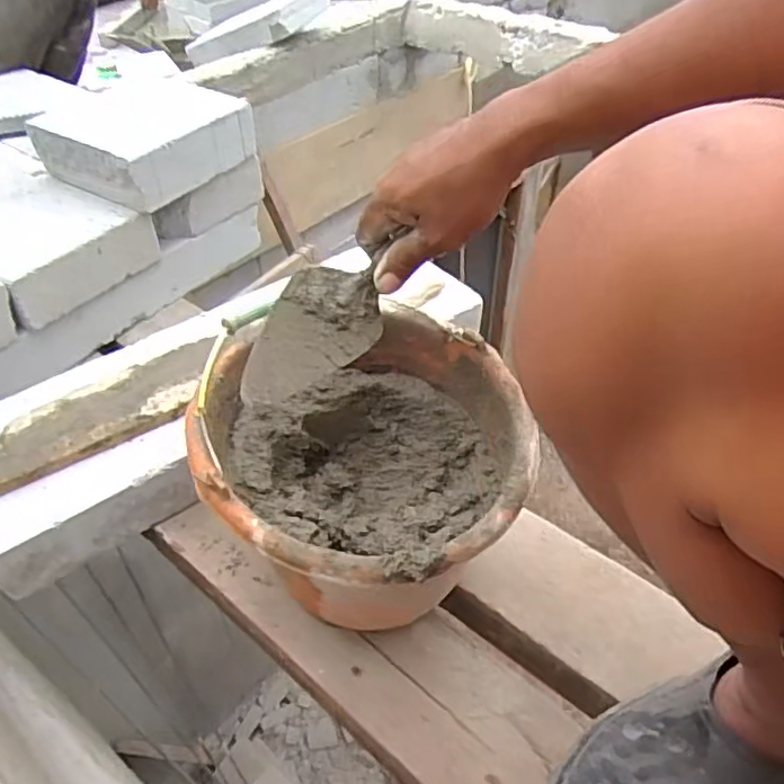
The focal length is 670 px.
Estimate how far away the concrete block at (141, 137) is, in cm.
92.4
